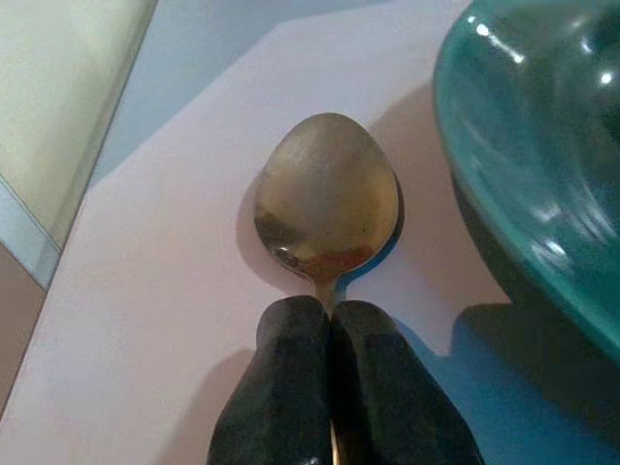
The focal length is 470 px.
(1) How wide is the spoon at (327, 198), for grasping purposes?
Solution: Probably around 4.3 centimetres.
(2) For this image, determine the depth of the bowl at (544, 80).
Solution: Estimated at 12.8 centimetres.
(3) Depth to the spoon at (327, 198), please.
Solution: It's roughly 12.7 centimetres from the lens.
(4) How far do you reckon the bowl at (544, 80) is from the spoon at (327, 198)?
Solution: Best guess: 6.9 centimetres.
